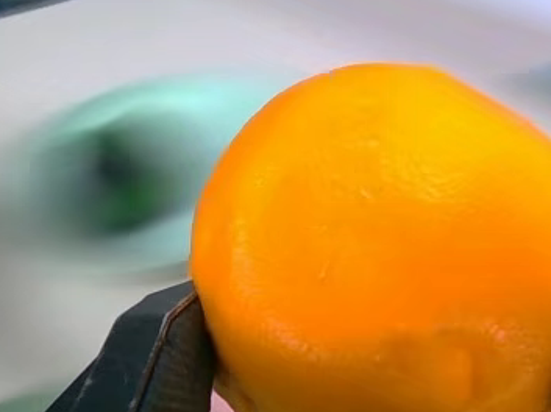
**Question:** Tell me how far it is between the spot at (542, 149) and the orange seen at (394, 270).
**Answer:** ~2.9 cm

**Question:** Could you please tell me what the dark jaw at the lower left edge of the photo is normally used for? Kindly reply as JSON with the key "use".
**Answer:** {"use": "gripping and holding objects"}

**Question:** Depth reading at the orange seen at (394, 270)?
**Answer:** ~7.4 cm

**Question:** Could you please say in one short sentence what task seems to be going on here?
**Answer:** The gripper seems to be picking up or moving a round orange fruit.

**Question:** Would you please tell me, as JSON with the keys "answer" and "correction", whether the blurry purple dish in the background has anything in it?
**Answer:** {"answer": "Yes, there seems to be something dark and green in it, though it is blurry.", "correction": "The dish is pale teal green, not purple."}

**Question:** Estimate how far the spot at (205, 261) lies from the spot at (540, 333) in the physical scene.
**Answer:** ~4.5 cm

